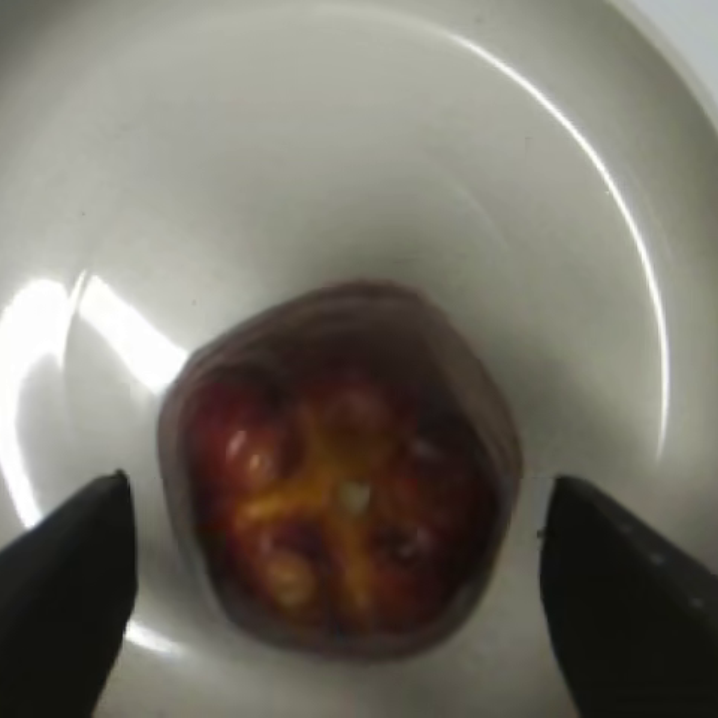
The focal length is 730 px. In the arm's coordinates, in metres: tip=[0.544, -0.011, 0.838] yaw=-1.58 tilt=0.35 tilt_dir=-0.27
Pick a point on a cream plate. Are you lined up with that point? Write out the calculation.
Cream plate: pixel (621, 196)
Spot straight below the gripper: (311, 463)
Offset right in the image ≈ 0.078 m
Offset up in the image ≈ 0.068 m
Image right, in the arm's axes = (cos(yaw), sin(yaw)) = (cos(-1.58), sin(-1.58)) = (-0.009, -1.000)
Image up, in the arm's axes = (-sin(yaw), cos(yaw)) = (1.000, -0.009)
Move = offset right × image right + offset up × image up = 0.078 × (-0.009, -1.000) + 0.068 × (1.000, -0.009) = (0.067, -0.079) m
Target = tip + move = (0.544, -0.011) + (0.067, -0.079) = (0.611, -0.090) m
Distance to move = √(0.067² + (-0.079)²) = 0.104 m
Lined up (within 0.02 m)? 0.104 ≥ 0.02, so no
